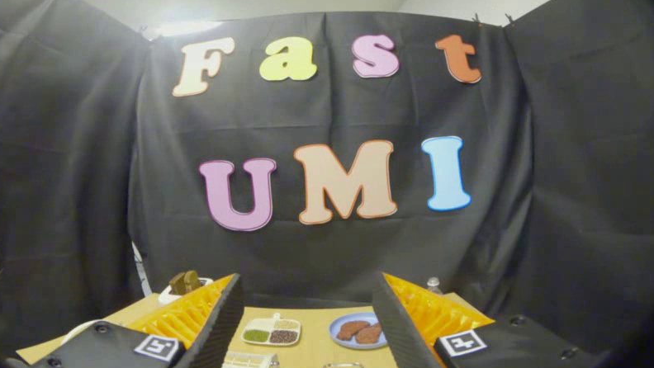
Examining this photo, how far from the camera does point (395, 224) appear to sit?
36.40 inches

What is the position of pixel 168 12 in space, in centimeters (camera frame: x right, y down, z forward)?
(-117.1, -146.3, 135.7)

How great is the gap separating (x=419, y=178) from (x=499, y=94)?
550 millimetres

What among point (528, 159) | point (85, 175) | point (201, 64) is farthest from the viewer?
point (201, 64)

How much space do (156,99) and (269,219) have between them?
0.774 metres

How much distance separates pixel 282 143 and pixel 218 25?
2.600 feet

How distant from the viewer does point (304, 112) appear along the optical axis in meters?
0.981

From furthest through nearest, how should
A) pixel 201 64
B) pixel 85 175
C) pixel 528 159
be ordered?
1. pixel 201 64
2. pixel 528 159
3. pixel 85 175

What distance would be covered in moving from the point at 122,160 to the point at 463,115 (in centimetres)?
139.9

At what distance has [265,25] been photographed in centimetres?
102.0

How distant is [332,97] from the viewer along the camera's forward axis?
98.3cm

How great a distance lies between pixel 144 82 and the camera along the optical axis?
0.946m

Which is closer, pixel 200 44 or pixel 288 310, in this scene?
pixel 288 310

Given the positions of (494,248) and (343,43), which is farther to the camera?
(343,43)

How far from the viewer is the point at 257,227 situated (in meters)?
0.953

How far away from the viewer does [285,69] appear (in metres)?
0.998

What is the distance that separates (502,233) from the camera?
858 millimetres

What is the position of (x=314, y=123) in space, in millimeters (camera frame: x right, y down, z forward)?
(-46, -256, 975)

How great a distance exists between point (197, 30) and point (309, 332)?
1503 millimetres

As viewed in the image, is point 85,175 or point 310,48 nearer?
point 85,175

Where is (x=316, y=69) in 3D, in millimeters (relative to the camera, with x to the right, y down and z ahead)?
(-36, -522, 992)

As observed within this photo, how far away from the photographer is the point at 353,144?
0.962m

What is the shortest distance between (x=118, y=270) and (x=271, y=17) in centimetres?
145.1
